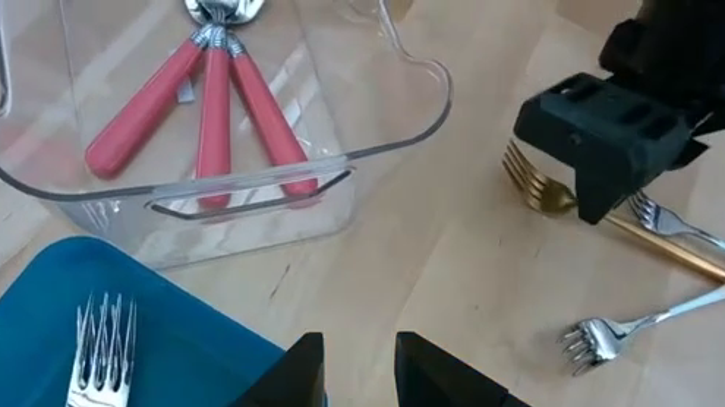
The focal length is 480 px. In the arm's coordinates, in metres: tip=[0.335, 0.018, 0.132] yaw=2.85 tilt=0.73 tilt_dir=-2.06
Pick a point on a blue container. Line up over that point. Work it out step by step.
Blue container: pixel (2, 382)
Going straight down, the gripper lands at: (286, 404)
Error right in the picture: about -0.121 m
Error up in the picture: about 0.004 m
Picture right, in the arm's axes = (cos(yaw), sin(yaw)) = (cos(2.85), sin(2.85)) = (-0.958, 0.287)
Picture up, in the arm's axes = (-sin(yaw), cos(yaw)) = (-0.287, -0.958)
Move = error right * picture right + error up * picture up = -0.121 * (-0.958, 0.287) + 0.004 * (-0.287, -0.958) = (0.115, -0.039) m
New position = tip + move = (0.335, 0.018) + (0.115, -0.039) = (0.450, -0.021) m
Length of the move = sqrt(0.115^2 + (-0.039)^2) = 0.121 m
Lined up to begin with (within 0.02 m)? 0.121 >= 0.02, so no
